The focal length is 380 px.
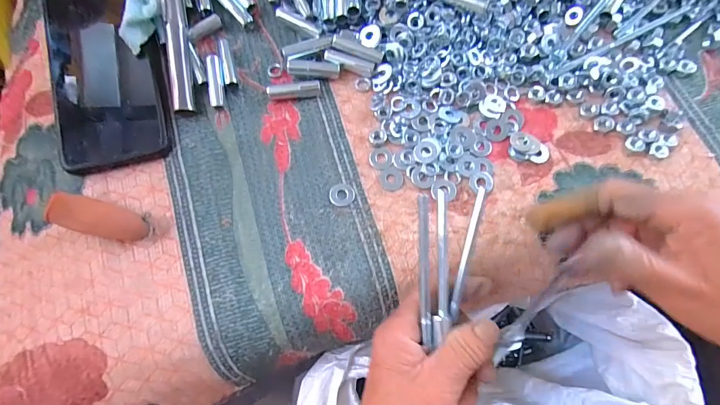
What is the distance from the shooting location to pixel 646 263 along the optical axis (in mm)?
194

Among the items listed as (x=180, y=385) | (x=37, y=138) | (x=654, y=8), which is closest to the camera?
(x=180, y=385)

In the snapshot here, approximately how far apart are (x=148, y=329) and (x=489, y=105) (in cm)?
30.6

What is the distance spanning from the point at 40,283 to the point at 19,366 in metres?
0.056

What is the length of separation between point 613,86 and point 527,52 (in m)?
0.072

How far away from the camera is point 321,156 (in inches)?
11.84

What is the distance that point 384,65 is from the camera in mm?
319

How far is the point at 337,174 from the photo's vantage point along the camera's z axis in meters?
0.296

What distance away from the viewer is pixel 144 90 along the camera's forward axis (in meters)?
0.289

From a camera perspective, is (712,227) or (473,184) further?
(473,184)

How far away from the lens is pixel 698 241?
0.647 ft

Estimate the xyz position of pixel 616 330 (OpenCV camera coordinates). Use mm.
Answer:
(232, 116, 344)

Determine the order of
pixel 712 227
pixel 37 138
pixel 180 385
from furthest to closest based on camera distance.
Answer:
1. pixel 37 138
2. pixel 180 385
3. pixel 712 227

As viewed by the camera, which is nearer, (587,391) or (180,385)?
(180,385)

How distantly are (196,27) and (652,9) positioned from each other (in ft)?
1.271

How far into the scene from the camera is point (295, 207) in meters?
0.286

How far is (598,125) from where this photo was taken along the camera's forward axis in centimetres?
30.7

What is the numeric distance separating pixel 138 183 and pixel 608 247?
1.012 feet

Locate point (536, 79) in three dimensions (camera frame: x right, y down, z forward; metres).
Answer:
(0.148, -0.103, 0.321)

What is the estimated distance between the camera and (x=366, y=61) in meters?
0.317

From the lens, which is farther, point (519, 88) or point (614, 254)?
point (519, 88)

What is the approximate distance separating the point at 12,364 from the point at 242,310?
161 mm

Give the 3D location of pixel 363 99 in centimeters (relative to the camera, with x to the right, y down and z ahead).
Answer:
(0.3, -8.6, 31.6)
